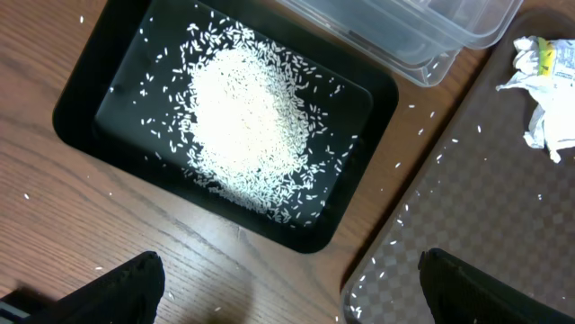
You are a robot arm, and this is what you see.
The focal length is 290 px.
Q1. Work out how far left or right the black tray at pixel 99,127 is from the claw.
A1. left 19.0 centimetres

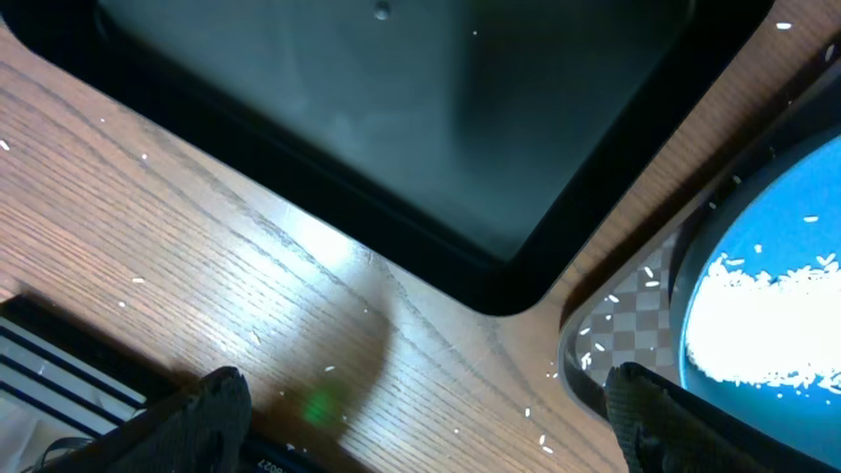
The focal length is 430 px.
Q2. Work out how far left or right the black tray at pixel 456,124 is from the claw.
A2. right 1.7 centimetres

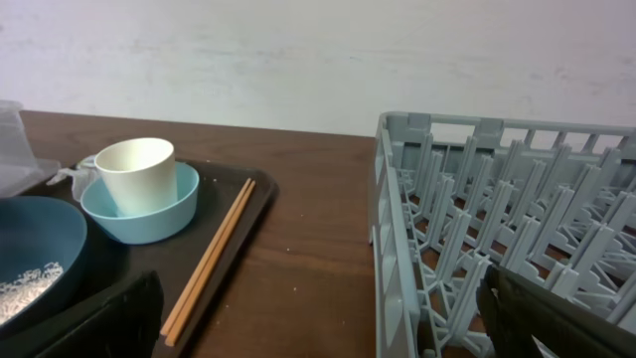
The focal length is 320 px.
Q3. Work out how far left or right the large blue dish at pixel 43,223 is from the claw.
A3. left 27.7 centimetres

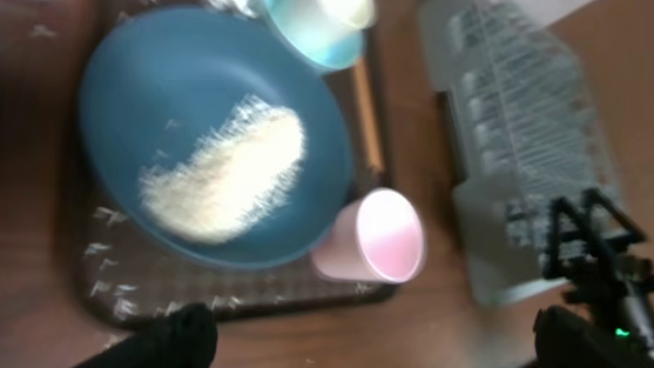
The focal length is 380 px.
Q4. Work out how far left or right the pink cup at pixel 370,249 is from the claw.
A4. left 0.3 centimetres

